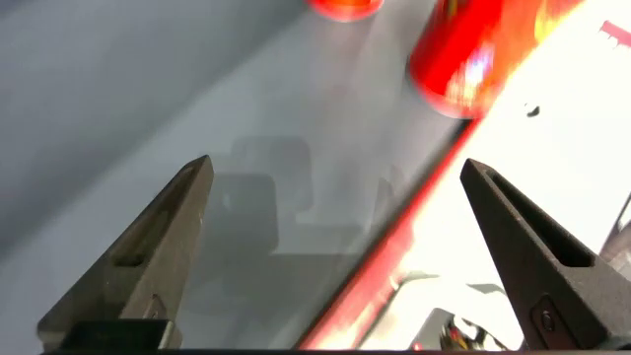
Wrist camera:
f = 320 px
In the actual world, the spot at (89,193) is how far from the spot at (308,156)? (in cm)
Approximately 12.6 centimetres
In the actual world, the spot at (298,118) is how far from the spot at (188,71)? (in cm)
Approximately 8.3 centimetres
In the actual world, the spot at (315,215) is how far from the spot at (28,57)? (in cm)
Approximately 21.9 centimetres
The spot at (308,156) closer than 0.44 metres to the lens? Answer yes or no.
Yes
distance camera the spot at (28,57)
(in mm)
Approximately 215 millimetres
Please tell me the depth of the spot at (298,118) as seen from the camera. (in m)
Approximately 0.207 metres
